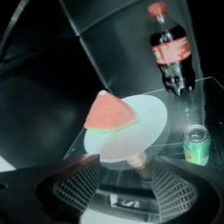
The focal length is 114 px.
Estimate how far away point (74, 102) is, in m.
0.249
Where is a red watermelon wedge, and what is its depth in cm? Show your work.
Pixel: (110, 113)
Opposite edges: (105, 131), (121, 99)
Span in pixels = √((121 − 105)² + (131 − 99)²) = 36 px
Actual span ≈ 5.7 cm
Depth = focal length × actual span / span in pixels = 114 × 5.7 / 36 = 18.1 cm
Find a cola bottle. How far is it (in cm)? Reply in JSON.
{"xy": [170, 54], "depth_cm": 16.2}
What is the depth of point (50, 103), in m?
0.196
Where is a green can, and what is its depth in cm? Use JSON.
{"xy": [196, 145], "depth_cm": 21.6}
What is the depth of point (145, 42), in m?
0.266
